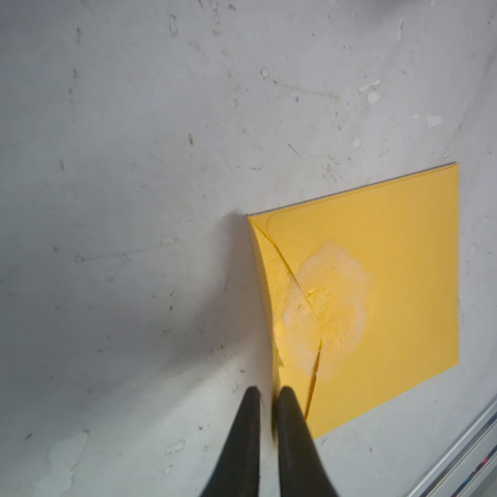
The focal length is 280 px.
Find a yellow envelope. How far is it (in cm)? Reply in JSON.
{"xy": [358, 252], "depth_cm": 12.7}
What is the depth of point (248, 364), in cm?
11.9
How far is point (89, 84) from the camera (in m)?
0.08
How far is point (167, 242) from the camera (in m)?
0.10
